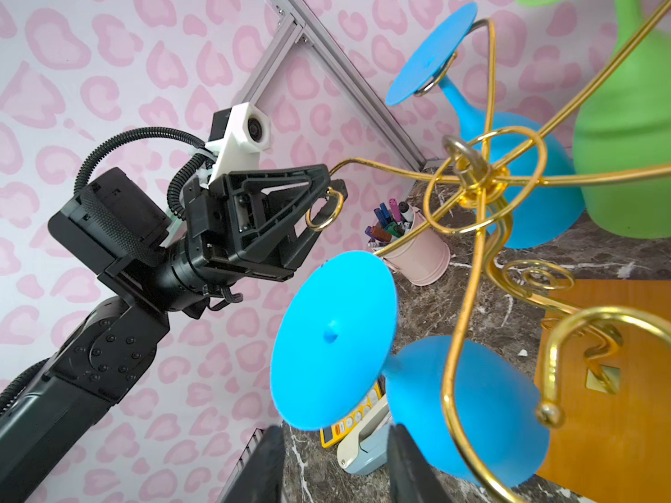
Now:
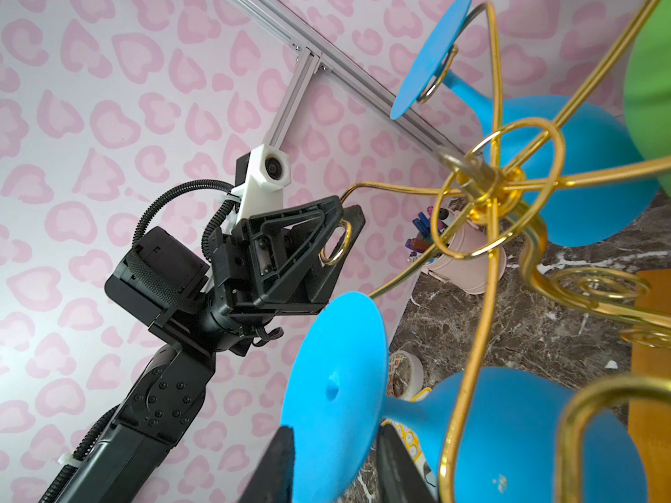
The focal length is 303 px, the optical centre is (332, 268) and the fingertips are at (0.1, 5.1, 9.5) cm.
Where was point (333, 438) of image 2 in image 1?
[329, 378]
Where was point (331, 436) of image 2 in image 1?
[327, 376]
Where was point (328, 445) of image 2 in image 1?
[323, 384]
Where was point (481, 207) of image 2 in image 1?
[470, 194]
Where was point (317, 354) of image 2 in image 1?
[315, 304]
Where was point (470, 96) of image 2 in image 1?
[457, 100]
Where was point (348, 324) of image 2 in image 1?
[354, 277]
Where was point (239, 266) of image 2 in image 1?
[217, 220]
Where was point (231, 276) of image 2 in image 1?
[210, 228]
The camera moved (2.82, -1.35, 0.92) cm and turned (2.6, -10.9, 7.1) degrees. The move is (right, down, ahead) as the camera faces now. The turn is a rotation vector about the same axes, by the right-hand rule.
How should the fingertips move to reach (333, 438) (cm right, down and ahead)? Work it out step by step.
Match in image 1: (329, 378)
Lens distortion: small
Corrected for the turn = (329, 378) rotated by (-2.6, 10.9, -7.1) degrees = (403, 392)
Disparity in x = 403 - 333 = 70 px
Pixels from centre = 403 - 332 = 71 px
Depth = (focal length × move right - pixels from centre × move ahead) / disparity = (303 × 2.82 - 71 × 0.92) / 70 = (854.46 - 65.32) / 70 = 789.14 / 70 = 11.3 cm
Right of the camera ≈ 0.0 cm
Down from the camera ≈ 5.9 cm
Offset = (right, down, depth) - fingertips = (0.0, 5.9, 11.3) - (0.1, 5.1, 9.5) = (-0.1, 0.8, 1.8) cm
Between the fingers? maybe
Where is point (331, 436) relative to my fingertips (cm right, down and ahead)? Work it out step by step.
Match in image 1: (327, 376)
Lens distortion: small
Corrected for the turn = (327, 376) rotated by (-2.6, 10.9, -7.1) degrees = (400, 390)
Disparity in x = 400 - 331 = 69 px
Pixels from centre = 400 - 332 = 68 px
Depth = (focal length × move right - pixels from centre × move ahead) / disparity = (303 × 2.82 - 68 × 0.92) / 69 = (854.46 - 62.56) / 69 = 791.9 / 69 = 11.5 cm
Right of the camera ≈ 0.0 cm
Down from the camera ≈ 5.9 cm
Offset = (right, down, depth) - fingertips = (0.0, 5.9, 11.5) - (0.1, 5.1, 9.5) = (-0.1, 0.8, 2.0) cm
Between the fingers? maybe
